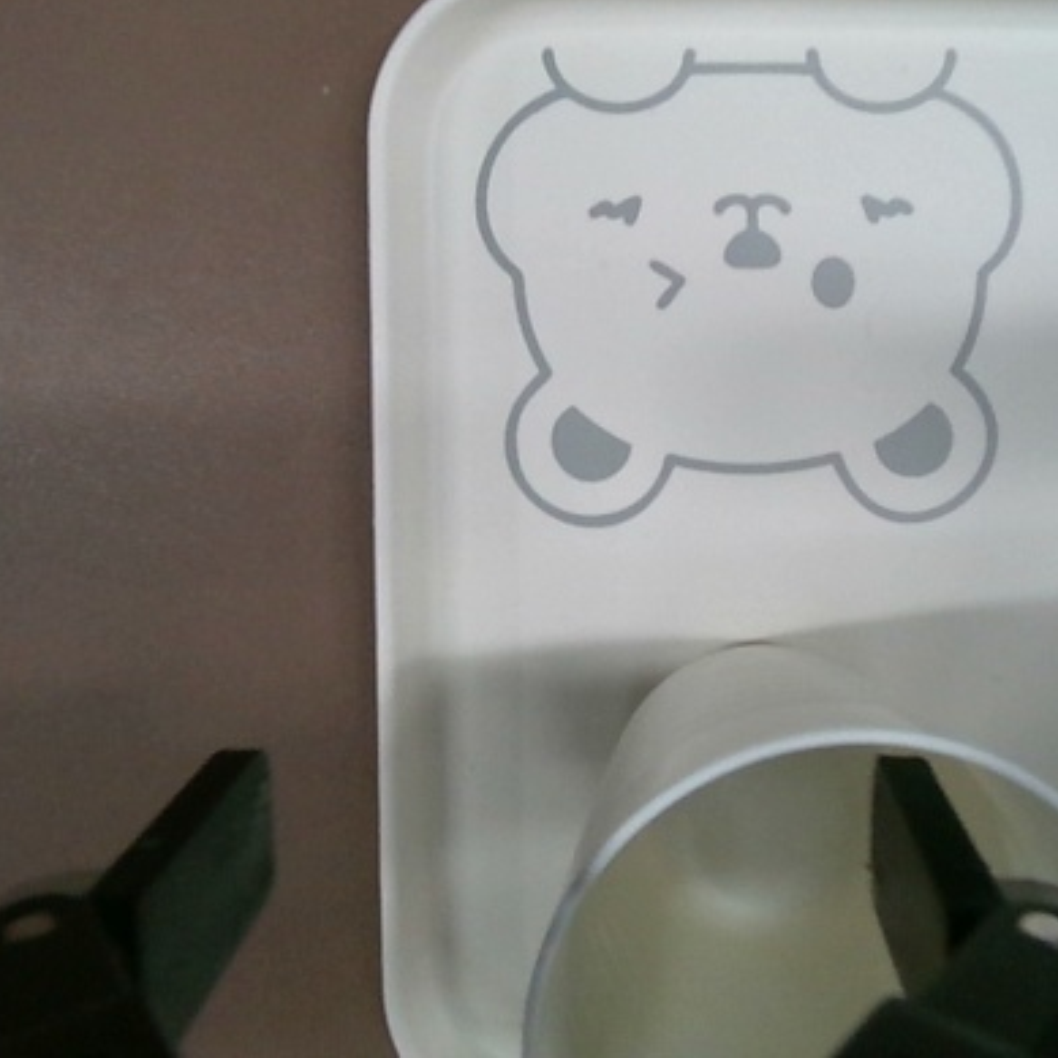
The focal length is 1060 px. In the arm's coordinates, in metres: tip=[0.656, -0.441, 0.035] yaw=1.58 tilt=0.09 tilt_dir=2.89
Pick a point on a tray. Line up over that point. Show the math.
Tray: at (975, 330)
Spot straight below the gripper: (570, 815)
Offset right in the picture ≈ 0.078 m
Offset up in the picture ≈ 0.077 m
Picture right, in the arm's axes = (cos(yaw), sin(yaw)) = (cos(1.58), sin(1.58)) = (-0.009, 1.000)
Picture up, in the arm's axes = (-sin(yaw), cos(yaw)) = (-1.000, -0.009)
Move = offset right × picture right + offset up × picture up = 0.078 × (-0.009, 1.000) + 0.077 × (-1.000, -0.009) = (-0.078, 0.077) m
Goal = tip + move = (0.656, -0.441) + (-0.078, 0.077) = (0.578, -0.364) m
Distance to move = √((-0.078)² + 0.077²) = 0.110 m
Lined up to begin with (within 0.02 m)? 0.110 ≥ 0.02, so no
